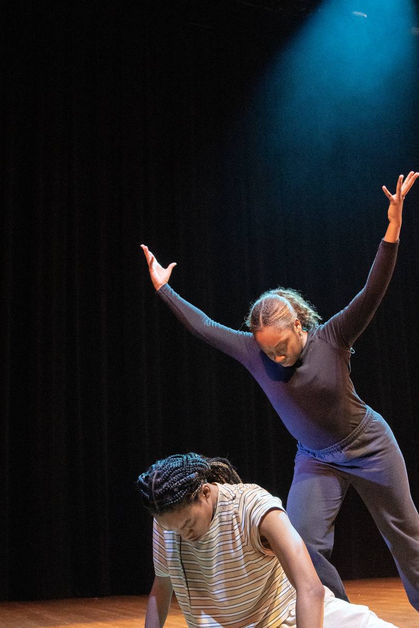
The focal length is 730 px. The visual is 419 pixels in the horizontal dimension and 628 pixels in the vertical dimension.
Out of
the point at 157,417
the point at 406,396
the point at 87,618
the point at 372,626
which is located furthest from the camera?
the point at 406,396

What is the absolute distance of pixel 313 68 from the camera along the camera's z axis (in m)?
6.44

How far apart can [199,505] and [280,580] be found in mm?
335

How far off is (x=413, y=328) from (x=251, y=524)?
16.6 feet

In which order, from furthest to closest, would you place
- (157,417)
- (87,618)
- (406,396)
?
(406,396) → (157,417) → (87,618)

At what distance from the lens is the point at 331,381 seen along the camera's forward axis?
7.25 ft

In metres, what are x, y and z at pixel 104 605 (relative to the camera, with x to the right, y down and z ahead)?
(-0.60, 1.65, 4.04)

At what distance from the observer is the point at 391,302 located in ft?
20.5

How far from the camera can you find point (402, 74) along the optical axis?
22.2 feet

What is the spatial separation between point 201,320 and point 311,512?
72cm

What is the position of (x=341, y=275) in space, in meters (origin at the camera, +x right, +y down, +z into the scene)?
(1.11, -0.32, 6.11)

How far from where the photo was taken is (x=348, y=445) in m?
2.22

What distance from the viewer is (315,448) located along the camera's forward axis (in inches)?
90.0

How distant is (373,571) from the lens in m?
5.44

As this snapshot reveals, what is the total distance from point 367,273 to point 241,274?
4.43ft

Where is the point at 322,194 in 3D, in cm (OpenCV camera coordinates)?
(96, -101, 624)

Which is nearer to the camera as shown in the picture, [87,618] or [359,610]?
[359,610]

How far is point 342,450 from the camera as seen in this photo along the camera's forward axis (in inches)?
87.7

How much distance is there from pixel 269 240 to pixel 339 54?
188cm

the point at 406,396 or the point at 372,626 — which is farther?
the point at 406,396

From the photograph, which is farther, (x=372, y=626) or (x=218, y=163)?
(x=218, y=163)

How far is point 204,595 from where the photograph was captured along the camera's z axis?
160cm

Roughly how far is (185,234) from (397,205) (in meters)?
3.52
